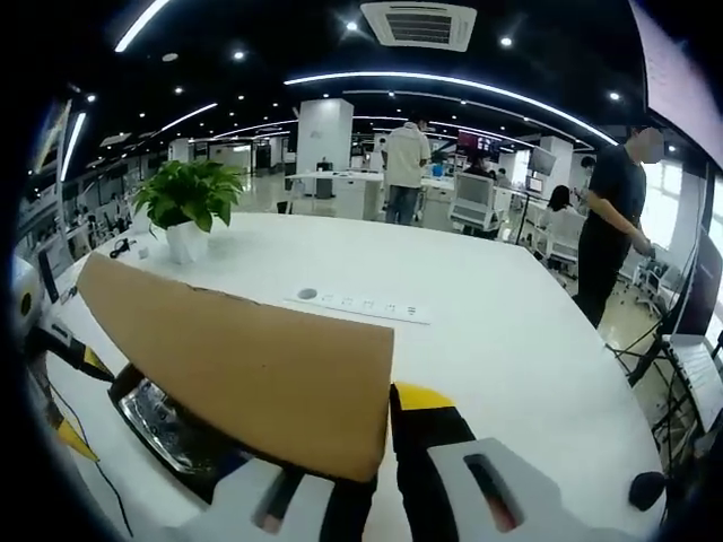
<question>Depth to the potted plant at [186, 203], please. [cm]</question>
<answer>45</answer>
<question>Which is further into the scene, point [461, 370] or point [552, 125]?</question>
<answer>point [552, 125]</answer>
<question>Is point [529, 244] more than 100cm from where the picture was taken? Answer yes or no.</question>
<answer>Yes</answer>
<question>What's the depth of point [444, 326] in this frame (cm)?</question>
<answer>42</answer>
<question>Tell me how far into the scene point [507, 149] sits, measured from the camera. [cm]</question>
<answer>531</answer>
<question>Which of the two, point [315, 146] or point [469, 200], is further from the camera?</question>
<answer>point [315, 146]</answer>
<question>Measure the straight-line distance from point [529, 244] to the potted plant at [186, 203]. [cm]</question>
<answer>383</answer>
